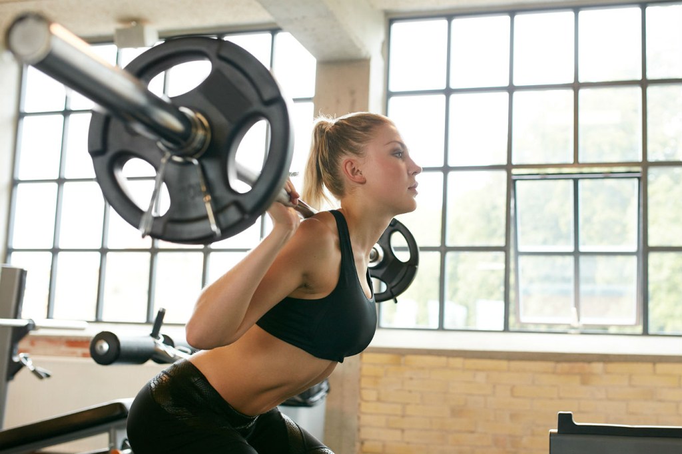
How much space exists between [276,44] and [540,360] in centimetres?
330

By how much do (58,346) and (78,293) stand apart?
54cm

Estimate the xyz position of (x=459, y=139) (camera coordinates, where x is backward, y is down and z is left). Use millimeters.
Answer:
(-5352, -672, -907)

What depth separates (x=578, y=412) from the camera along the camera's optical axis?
4441mm

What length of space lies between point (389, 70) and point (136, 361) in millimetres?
3567

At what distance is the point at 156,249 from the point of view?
5965 millimetres

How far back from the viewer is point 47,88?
6.57 meters

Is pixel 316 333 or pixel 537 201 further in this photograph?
pixel 537 201

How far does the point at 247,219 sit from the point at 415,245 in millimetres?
1771

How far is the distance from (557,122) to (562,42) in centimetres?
64

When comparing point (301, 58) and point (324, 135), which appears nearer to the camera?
point (324, 135)

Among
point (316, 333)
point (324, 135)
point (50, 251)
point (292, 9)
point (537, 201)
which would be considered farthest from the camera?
point (50, 251)

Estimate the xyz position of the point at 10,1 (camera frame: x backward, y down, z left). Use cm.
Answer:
(-570, -184, 271)

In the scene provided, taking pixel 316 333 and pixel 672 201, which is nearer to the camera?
pixel 316 333

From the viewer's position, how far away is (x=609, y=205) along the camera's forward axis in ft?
16.4

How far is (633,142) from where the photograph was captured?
499cm

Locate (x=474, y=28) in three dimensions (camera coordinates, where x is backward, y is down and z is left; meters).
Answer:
(-5.46, -1.55, -1.05)

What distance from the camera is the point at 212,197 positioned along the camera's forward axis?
1.12 m

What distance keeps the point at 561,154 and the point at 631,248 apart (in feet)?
2.73

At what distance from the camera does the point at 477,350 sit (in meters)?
4.62

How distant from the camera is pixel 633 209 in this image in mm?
4949

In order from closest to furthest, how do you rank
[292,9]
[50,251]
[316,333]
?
1. [316,333]
2. [292,9]
3. [50,251]

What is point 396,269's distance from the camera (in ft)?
8.95
